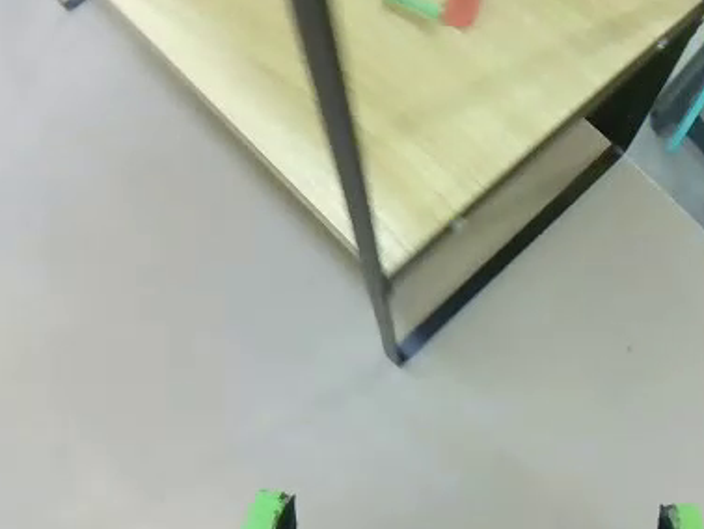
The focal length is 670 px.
Distance from camera to point [263, 310]: does it exceed 30 cm? Reply YES or NO.
YES

How far from the camera would you say point [207, 13] is? Use cm.
28.2 cm

Can you tell how far point [114, 84] is from the camera? Use cm.
47.3 cm

please estimate depth for point [224, 438]
Use cm.
38.7 cm

Roughly how far is point [263, 310] from point [609, 45] in the actual scene? Use cm.
25.0 cm

